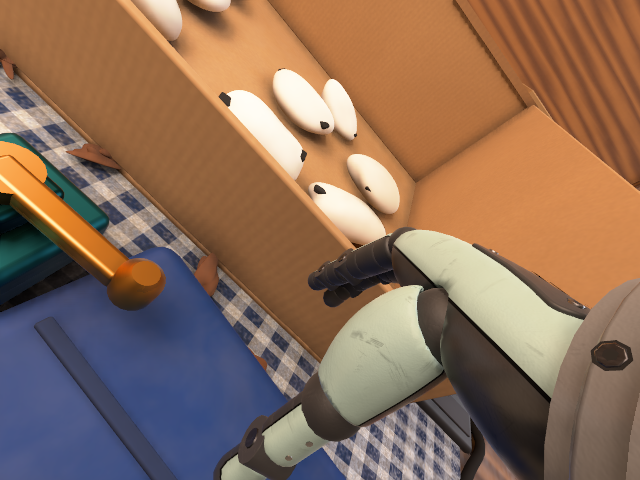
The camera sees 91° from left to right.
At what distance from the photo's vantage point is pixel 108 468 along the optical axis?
0.18 meters

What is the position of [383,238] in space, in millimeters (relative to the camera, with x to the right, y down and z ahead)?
(26, -1, 128)

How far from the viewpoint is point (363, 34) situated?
0.79 m

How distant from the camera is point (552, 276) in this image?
1.083 feet

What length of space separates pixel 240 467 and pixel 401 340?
68 mm

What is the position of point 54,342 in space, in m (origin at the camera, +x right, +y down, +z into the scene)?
(-0.158, 0.061, 0.188)

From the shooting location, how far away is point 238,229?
296 millimetres

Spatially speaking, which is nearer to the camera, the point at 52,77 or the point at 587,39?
the point at 52,77

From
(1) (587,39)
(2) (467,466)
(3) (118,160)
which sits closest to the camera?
(3) (118,160)

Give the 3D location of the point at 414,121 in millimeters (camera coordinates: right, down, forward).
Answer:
(255, -320, 853)

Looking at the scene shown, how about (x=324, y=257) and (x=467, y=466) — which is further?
(x=467, y=466)

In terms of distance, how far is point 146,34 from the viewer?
226 mm

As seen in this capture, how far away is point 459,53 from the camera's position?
745 millimetres

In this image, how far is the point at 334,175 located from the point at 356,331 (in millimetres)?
544

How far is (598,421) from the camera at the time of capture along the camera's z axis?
0.04 m

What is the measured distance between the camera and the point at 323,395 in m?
0.09

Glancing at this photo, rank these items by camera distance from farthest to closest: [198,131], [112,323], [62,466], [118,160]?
[118,160] → [198,131] → [112,323] → [62,466]

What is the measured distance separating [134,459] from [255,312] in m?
0.16

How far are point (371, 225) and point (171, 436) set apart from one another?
35.2 cm

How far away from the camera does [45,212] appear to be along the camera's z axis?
17.9cm

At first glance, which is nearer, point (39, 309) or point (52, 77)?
point (39, 309)

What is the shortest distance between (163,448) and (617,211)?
465mm

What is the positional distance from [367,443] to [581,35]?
1.89 m
